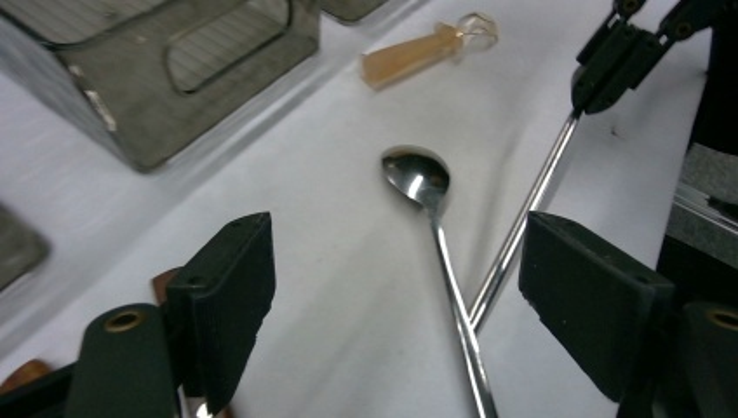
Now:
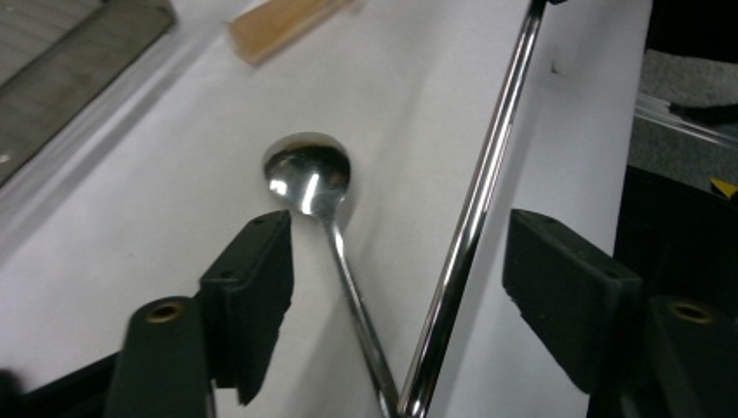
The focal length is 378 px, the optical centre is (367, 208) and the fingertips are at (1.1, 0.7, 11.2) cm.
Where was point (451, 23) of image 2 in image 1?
[531, 83]
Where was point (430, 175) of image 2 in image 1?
[508, 194]
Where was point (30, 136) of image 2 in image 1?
[210, 112]
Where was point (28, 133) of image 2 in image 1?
[209, 109]
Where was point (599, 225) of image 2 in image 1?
[642, 252]
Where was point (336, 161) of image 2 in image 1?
[437, 168]
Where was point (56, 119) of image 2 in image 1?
[229, 103]
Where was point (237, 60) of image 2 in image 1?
[362, 83]
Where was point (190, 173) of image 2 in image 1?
[323, 159]
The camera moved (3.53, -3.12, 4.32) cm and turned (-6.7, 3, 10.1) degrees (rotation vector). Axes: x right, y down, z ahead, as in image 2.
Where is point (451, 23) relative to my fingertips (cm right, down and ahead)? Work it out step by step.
Same point in image 1: (531, 83)
Lens distortion: small
Without the rotation = (531, 83) rotated by (6.7, -3, -10.1) degrees = (487, 9)
Parallax in x = 487 - 451 = 36 px
Pixels from centre = 487 - 367 = 120 px
Depth = (focal length * move right - pixels from centre * move ahead) / parallax = (378 * 3.53 - 120 * 4.32) / 36 = (1334.34 - 518.4) / 36 = 815.94 / 36 = 22.7 cm
Right of the camera ~ 5.1 cm
Down from the camera ~ -11.2 cm
Offset = (right, down, depth) - fingertips = (5.1, -11.2, 22.7) - (1.1, 0.7, 11.2) = (4.0, -11.9, 11.5) cm
Would closing now pinch that exact spot? no
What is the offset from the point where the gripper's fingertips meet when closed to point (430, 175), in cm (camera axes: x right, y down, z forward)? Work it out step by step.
Same point in image 1: (508, 194)
Lens distortion: small
Without the rotation = (508, 194) rotated by (6.7, -3, -10.1) degrees = (479, 127)
Parallax in x = 479 - 430 = 49 px
Pixels from centre = 479 - 367 = 112 px
Depth = (focal length * move right - pixels from centre * move ahead) / parallax = (378 * 3.53 - 112 * 4.32) / 49 = (1334.34 - 483.84) / 49 = 850.5 / 49 = 17.4 cm
Right of the camera = (x - centre x) * depth / focal length = (430 - 367) * 17.4 / 378 = 2.9 cm
Down from the camera = (y - centre y) * depth / focal length = (175 - 208) * 17.4 / 378 = -1.5 cm
Offset = (right, down, depth) - fingertips = (2.9, -1.5, 17.4) - (1.1, 0.7, 11.2) = (1.8, -2.2, 6.2) cm
Would closing now pinch that exact spot? no
